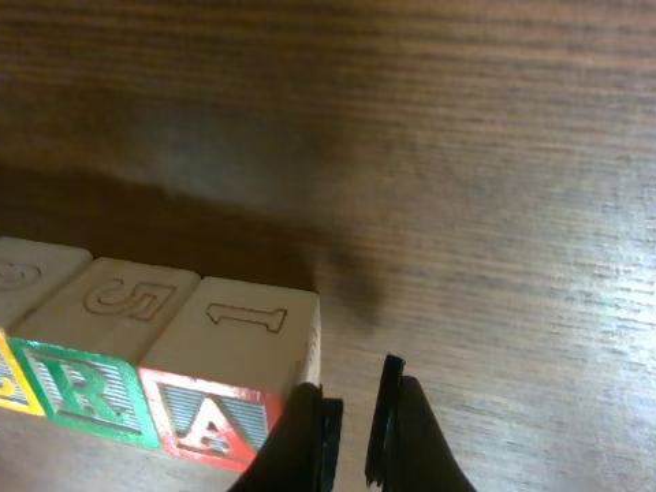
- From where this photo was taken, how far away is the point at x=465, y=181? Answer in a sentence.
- The point at x=465, y=181 lies at roughly 8.4 cm from the camera.
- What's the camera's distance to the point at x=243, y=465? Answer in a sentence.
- Seen from the camera, the point at x=243, y=465 lies at a depth of 9.5 cm.
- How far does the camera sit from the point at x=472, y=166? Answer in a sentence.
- The point at x=472, y=166 lies at roughly 8.2 cm from the camera.
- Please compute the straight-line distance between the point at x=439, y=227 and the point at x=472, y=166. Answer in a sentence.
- The vector from the point at x=439, y=227 to the point at x=472, y=166 has a length of 1.4 cm.
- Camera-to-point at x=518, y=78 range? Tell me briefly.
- The point at x=518, y=78 is at a depth of 7.3 cm.
